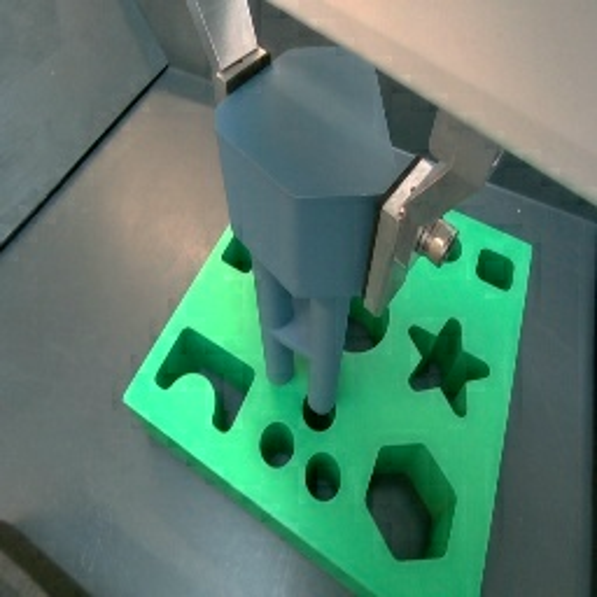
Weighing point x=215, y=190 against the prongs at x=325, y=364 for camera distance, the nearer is the prongs at x=325, y=364.
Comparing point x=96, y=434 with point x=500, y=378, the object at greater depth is point x=96, y=434.
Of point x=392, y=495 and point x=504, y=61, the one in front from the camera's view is point x=504, y=61.
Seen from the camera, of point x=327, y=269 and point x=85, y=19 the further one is point x=85, y=19.
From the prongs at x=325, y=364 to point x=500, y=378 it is 13.2 centimeters.
